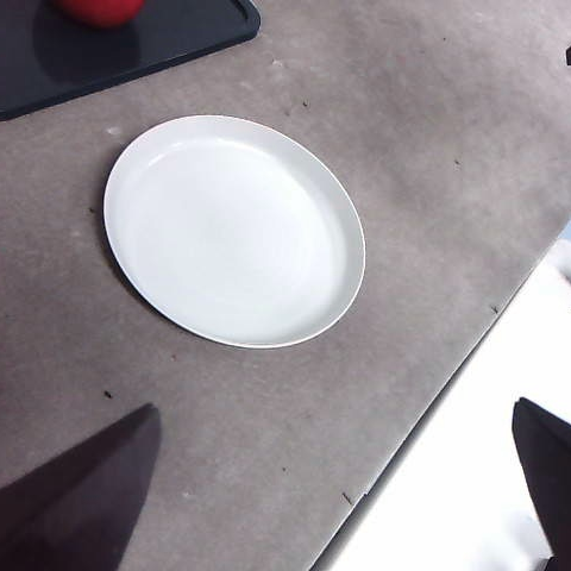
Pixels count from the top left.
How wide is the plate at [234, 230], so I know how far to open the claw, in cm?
18.8
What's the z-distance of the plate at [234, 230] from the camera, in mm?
394
